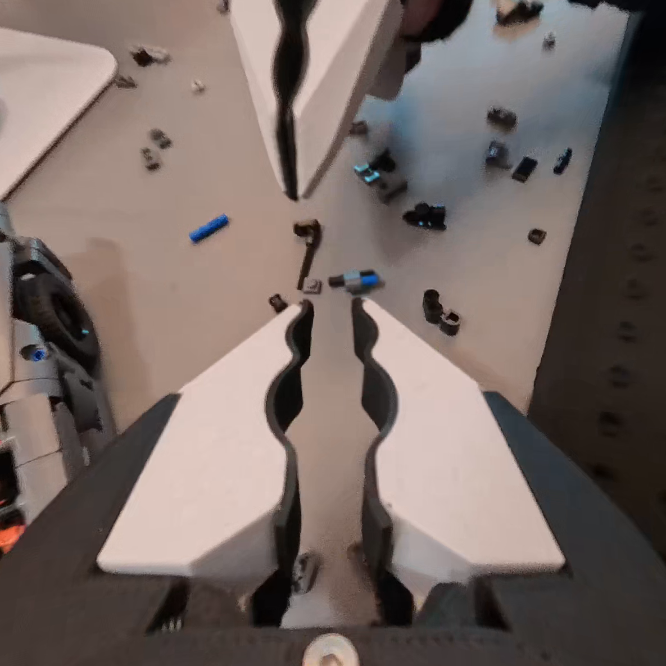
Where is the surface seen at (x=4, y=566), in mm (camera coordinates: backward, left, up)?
(-62, 45, -32)

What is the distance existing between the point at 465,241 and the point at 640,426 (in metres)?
0.120

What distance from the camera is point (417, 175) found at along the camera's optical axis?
0.268 metres

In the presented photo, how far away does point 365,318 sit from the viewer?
0.123 metres

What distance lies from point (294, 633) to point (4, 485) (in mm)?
172

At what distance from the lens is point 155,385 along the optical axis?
21.9 centimetres

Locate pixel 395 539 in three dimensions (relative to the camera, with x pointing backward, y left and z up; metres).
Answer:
(-0.068, -0.010, -0.032)

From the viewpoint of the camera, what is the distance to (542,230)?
9.36 inches

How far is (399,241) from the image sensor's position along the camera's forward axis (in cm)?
24.7

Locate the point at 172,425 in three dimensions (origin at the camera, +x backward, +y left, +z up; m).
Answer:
(-0.086, 0.031, -0.018)

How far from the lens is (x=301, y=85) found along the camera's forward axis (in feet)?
0.475

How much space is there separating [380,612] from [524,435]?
12.1 cm

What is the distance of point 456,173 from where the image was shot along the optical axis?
0.266 m

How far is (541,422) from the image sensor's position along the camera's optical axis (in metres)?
0.182

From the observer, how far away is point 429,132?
284 millimetres
